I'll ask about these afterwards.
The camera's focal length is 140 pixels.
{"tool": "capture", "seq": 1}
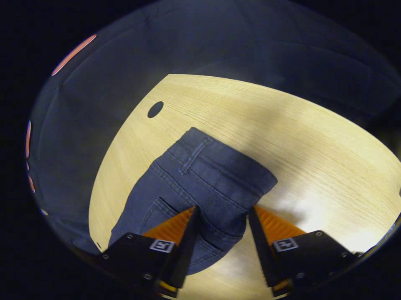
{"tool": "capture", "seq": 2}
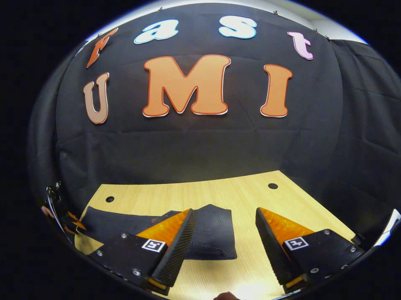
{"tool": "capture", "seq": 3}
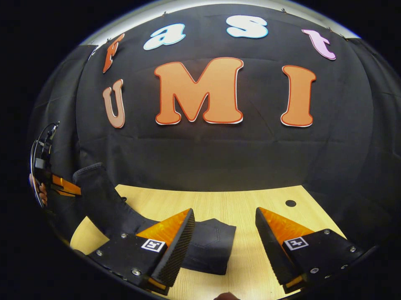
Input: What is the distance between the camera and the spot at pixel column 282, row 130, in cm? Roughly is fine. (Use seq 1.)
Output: About 15 cm
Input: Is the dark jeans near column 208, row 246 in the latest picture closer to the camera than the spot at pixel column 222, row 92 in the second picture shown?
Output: Yes
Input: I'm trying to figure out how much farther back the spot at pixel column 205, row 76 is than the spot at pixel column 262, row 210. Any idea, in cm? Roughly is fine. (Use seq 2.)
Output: About 32 cm
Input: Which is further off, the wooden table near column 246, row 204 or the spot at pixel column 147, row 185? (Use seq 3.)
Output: The spot at pixel column 147, row 185
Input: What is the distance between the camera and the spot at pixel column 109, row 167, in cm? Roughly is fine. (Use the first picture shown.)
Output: About 36 cm
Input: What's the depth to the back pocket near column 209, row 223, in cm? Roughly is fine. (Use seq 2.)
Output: About 39 cm
